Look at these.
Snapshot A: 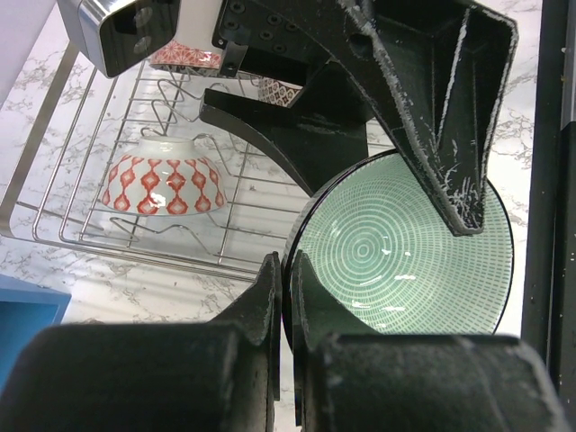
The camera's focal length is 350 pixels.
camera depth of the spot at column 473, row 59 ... 5.4 inches.
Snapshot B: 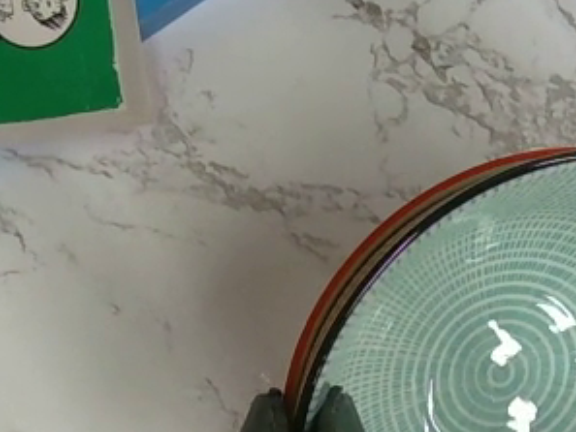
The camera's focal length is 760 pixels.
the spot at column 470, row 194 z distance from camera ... 5.2 inches.
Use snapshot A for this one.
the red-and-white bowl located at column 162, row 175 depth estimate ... 11.6 inches.
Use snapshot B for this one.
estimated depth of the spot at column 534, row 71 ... 8.3 inches.
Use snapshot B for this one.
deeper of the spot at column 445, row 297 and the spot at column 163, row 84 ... The spot at column 163, row 84.
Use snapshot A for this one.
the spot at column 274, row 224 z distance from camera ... 15.7 inches.
